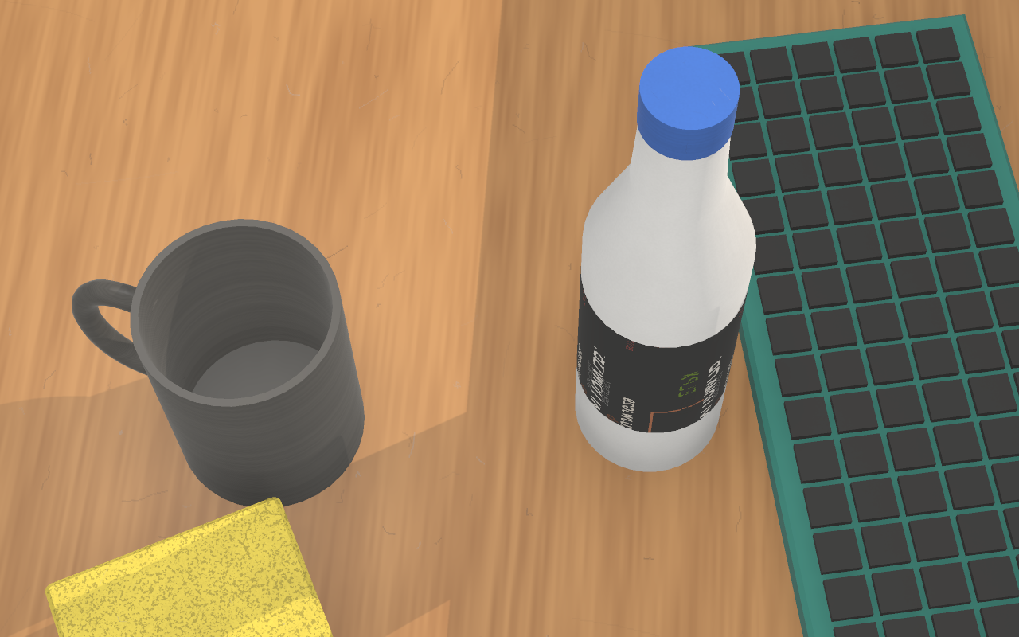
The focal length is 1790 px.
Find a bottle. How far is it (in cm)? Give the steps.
Pixel: (665, 272)
Edges: (582, 254), (753, 263)
Size in the image = sqrt((753 - 582)^2 + (263 - 254)^2) = 171 px
Real size: about 5.8 cm
Depth = focal length * real size / size in the image = 1790 * 5.8 / 171 = 60.7 cm
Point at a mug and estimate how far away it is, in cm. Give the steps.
Pixel: (241, 343)
Edges: (166, 416), (337, 282)
Size in the image = sqrt((337 - 166)^2 + (416 - 282)^2) = 217 px
Real size: about 8.2 cm
Depth = focal length * real size / size in the image = 1790 * 8.2 / 217 = 67.6 cm
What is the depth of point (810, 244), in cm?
75.6
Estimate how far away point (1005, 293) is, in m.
0.74
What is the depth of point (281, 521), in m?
0.68
